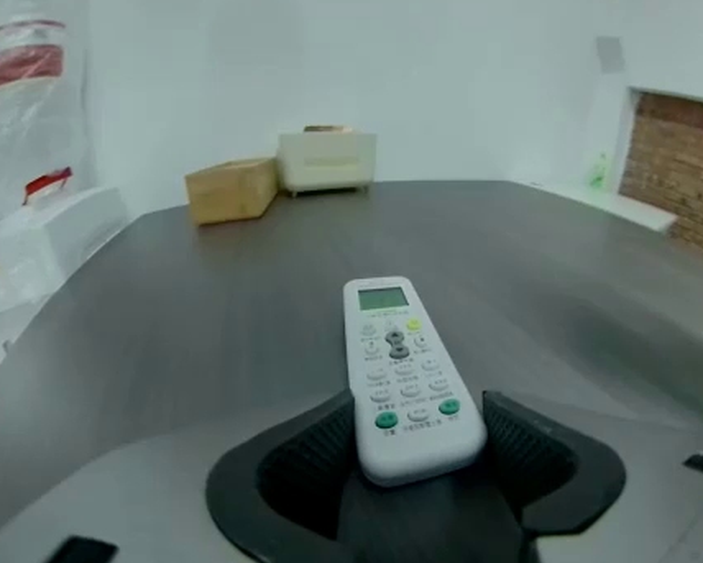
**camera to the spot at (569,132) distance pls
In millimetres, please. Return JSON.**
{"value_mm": 772}

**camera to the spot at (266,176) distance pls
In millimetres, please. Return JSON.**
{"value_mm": 446}

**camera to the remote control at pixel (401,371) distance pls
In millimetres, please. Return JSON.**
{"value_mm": 97}

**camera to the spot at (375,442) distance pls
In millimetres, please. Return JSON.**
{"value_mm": 79}

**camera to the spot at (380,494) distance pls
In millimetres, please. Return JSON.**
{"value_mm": 79}

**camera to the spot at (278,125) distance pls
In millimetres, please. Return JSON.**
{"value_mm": 540}

